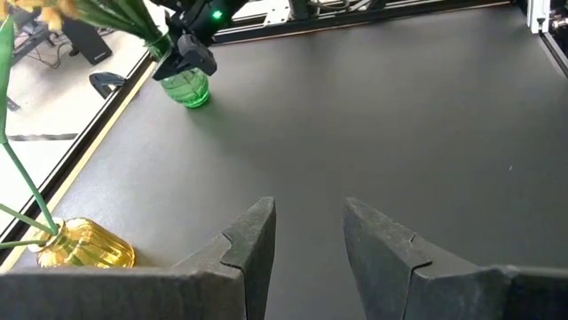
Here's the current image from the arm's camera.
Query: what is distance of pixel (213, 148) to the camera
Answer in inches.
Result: The camera is 17.1 inches from pixel (213, 148).
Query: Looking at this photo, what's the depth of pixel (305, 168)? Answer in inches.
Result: 14.4 inches from the camera.
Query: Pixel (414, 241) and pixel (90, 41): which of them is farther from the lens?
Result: Pixel (90, 41), I'd say.
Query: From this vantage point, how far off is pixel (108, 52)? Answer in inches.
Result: 118.9 inches from the camera.
